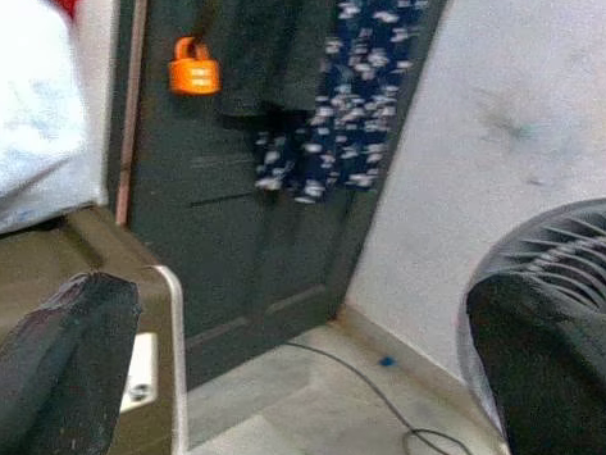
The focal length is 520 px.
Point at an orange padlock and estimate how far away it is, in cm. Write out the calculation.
Position in the image: (194, 76)
Edges: (194, 42), (194, 94)
Size in the image = 94 − 42 = 52 px
Actual size ≈ 7.6 cm
Depth = focal length × actual size ÷ size in the image = 520 × 7.6 ÷ 52 = 76.0 cm
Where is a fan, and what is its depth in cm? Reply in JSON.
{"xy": [604, 250], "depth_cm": 44.0}
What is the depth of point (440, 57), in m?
1.200
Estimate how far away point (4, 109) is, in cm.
33.8
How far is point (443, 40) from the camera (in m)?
1.189
